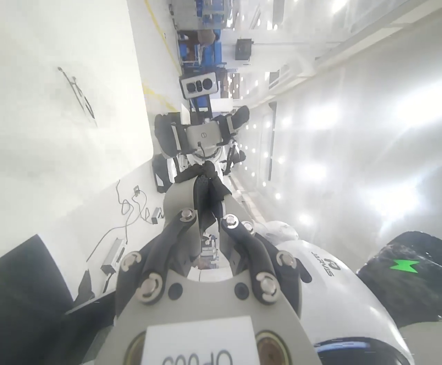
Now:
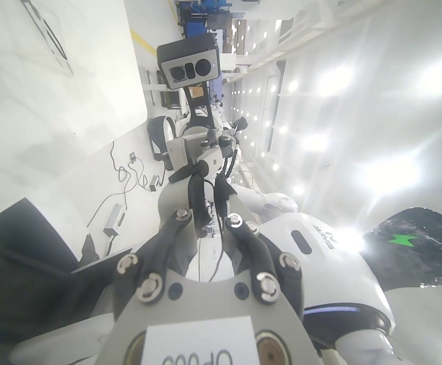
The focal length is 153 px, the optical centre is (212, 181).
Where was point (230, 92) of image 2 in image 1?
hidden
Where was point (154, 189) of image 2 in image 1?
[156, 222]
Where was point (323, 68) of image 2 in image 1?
[310, 107]
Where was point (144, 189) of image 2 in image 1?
[146, 222]
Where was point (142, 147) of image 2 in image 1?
[146, 181]
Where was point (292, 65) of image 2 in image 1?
[282, 105]
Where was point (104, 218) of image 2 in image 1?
[104, 254]
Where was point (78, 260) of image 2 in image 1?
[74, 299]
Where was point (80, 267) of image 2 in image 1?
[75, 307]
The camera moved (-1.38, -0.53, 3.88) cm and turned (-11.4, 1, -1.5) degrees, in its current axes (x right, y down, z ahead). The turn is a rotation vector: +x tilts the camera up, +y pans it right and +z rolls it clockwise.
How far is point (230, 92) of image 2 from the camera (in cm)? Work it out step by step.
Match in image 1: hidden, so can't triangulate
Depth by eye: about 647.3 cm
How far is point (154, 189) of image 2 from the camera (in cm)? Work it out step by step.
Match in image 1: (156, 222)
Lens distortion: small
Corrected for the turn = (156, 222) rotated by (11.4, -1, 1.5) degrees = (154, 189)
Disparity in x = 154 - 154 = 0 px, too small to triangulate
Depth by eye: about 252.3 cm
